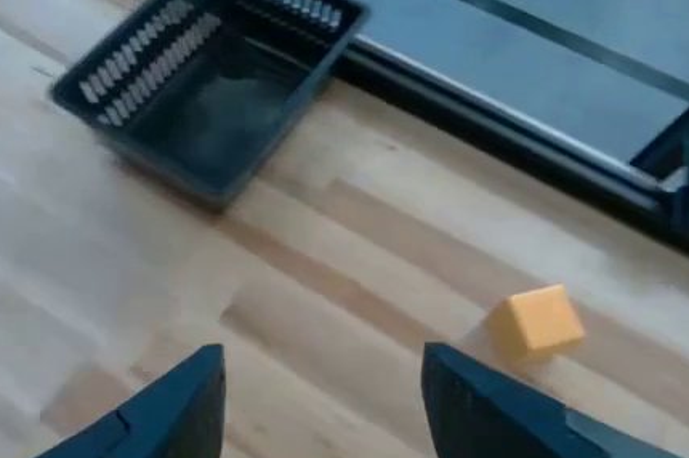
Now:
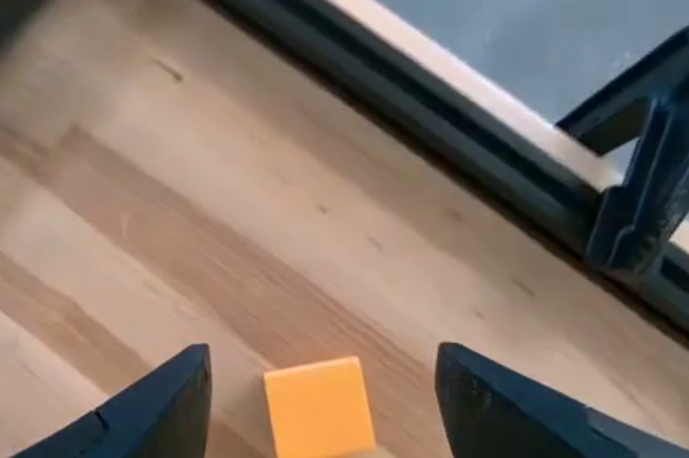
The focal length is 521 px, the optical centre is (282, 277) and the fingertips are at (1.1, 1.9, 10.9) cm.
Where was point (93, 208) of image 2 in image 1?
[356, 225]
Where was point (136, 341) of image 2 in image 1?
[402, 303]
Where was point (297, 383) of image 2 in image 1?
[531, 300]
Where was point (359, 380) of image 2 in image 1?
[566, 298]
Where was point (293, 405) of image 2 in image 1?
[531, 311]
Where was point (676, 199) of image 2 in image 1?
out of view
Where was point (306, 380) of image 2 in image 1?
[536, 298]
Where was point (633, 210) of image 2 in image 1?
out of view
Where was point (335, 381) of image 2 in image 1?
[553, 298]
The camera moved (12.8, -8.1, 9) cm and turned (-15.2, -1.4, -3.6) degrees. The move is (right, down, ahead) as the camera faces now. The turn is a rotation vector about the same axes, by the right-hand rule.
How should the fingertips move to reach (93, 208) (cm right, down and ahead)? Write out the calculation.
Same point in image 1: (356, 225)
Lens distortion: small
With the camera's turn undone = (356, 225) rotated by (15.2, 1.4, 3.6) degrees = (382, 83)
Parallax in x = 382 - 93 = 289 px
Pixels from centre = 382 - 282 = 100 px
Depth = (focal length * move right - pixels from centre * move ahead) / parallax = (521 * 12.8 - 100 * 9) / 289 = (6668.8 - 900) / 289 = 5768.8 / 289 = 20.0 cm
Right of the camera = (x - centre x) * depth / focal length = (93 - 282) * 20.0 / 521 = -7.3 cm
Down from the camera = (y - centre y) * depth / focal length = (208 - 277) * 20.0 / 521 = -2.6 cm
Offset = (right, down, depth) - fingertips = (-7.3, -2.6, 20.0) - (1.1, 1.9, 10.9) = (-8.4, -4.5, 9.1) cm
Would closing now pinch that exact spot? no
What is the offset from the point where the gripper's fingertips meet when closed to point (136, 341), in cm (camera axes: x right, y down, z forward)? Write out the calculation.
Same point in image 1: (402, 303)
Lens distortion: small
With the camera's turn undone = (402, 303) rotated by (15.2, 1.4, 3.6) degrees = (421, 171)
Parallax in x = 421 - 136 = 285 px
Pixels from centre = 421 - 282 = 139 px
Depth = (focal length * move right - pixels from centre * move ahead) / parallax = (521 * 12.8 - 139 * 9) / 285 = (6668.8 - 1251) / 285 = 5417.8 / 285 = 19.0 cm
Right of the camera = (x - centre x) * depth / focal length = (136 - 282) * 19.0 / 521 = -5.3 cm
Down from the camera = (y - centre y) * depth / focal length = (341 - 277) * 19.0 / 521 = 2.3 cm
Offset = (right, down, depth) - fingertips = (-5.3, 2.3, 19.0) - (1.1, 1.9, 10.9) = (-6.4, 0.4, 8.1) cm
Would closing now pinch that exact spot? no
